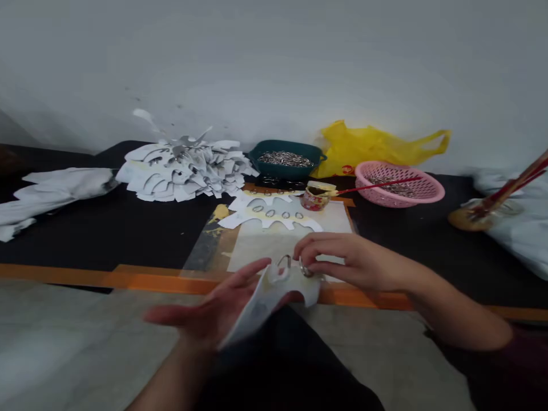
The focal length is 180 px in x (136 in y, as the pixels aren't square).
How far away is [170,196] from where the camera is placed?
0.44 m

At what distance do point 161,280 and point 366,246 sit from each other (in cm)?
32.5

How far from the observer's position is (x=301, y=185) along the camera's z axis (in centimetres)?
56.0

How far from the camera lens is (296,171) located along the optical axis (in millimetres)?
532

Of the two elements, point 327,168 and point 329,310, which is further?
point 329,310

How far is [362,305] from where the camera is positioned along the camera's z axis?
0.30m

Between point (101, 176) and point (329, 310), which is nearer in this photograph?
point (101, 176)

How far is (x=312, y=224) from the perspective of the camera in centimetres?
42.6

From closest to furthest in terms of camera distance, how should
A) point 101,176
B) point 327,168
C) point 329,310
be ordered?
point 101,176, point 327,168, point 329,310

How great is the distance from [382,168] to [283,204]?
0.39 meters

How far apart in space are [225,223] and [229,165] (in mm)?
200

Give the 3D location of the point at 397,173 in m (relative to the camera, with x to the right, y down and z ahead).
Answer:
(0.413, -0.141, 0.593)

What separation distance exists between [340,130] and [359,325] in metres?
1.22

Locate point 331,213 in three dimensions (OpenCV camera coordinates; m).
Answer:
(0.151, 0.026, 0.471)

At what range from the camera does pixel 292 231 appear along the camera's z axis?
40.5 centimetres

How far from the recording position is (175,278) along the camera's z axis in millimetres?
302

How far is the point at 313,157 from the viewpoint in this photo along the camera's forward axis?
2.029ft

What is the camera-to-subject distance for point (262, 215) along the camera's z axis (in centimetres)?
43.6

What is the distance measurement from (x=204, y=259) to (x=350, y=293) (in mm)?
276

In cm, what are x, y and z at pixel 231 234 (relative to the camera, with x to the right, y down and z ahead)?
(-9.2, 8.3, 38.7)

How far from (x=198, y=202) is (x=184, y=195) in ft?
3.03

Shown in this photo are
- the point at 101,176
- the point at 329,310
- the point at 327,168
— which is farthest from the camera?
the point at 329,310
